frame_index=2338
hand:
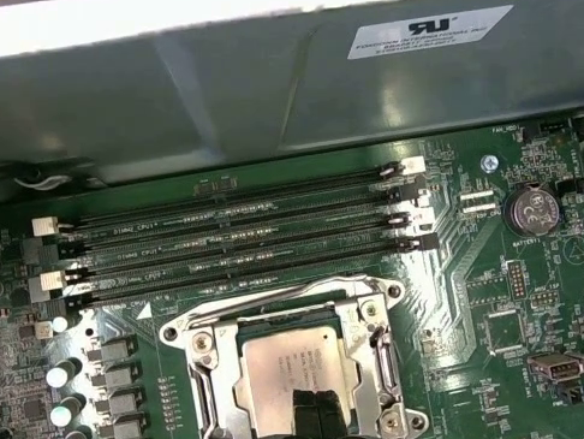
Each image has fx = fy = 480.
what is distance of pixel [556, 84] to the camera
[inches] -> 6.5
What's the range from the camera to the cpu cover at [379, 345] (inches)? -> 7.6
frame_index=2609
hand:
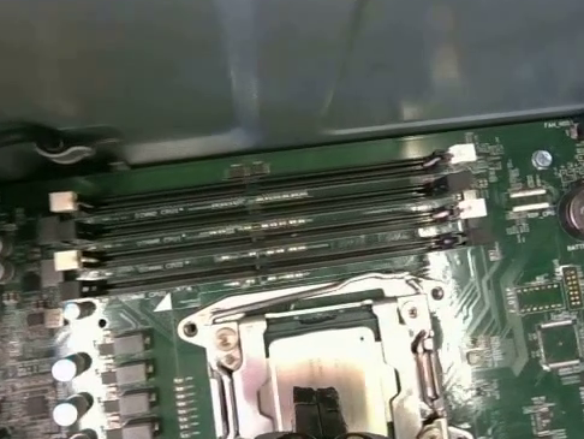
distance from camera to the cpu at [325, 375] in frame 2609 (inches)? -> 6.7
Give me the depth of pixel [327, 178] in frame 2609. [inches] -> 7.3
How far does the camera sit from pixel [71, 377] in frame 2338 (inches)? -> 7.4
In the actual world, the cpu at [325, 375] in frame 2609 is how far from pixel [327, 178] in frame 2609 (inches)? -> 2.9
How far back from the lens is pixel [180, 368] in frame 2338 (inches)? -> 7.6
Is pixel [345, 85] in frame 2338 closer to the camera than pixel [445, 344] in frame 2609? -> yes
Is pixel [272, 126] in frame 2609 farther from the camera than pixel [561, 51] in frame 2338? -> yes
